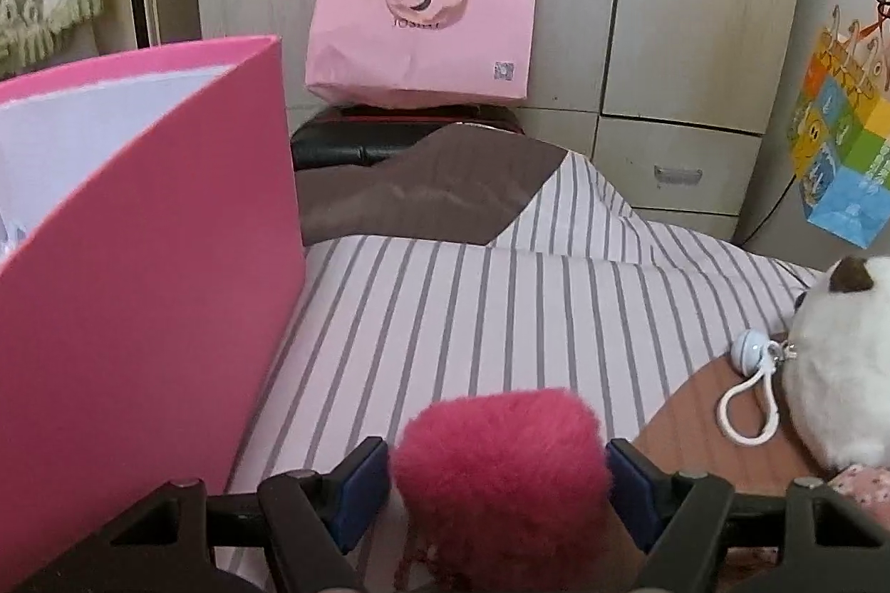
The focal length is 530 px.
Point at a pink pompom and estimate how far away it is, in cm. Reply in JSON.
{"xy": [503, 481], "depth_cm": 12.3}
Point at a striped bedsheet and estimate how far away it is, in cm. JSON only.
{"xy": [590, 298], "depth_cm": 24.0}
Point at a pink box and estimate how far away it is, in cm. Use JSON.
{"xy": [102, 368], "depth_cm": 8.7}
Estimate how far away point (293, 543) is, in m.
0.073
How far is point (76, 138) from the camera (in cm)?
17.8
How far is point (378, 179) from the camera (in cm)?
36.1
